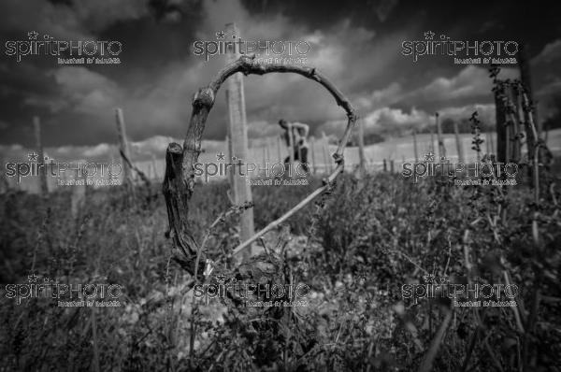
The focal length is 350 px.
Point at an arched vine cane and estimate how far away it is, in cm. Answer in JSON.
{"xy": [193, 150], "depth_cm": 99.4}
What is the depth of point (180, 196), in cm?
99.7
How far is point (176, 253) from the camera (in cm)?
102.6
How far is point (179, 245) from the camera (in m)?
1.03
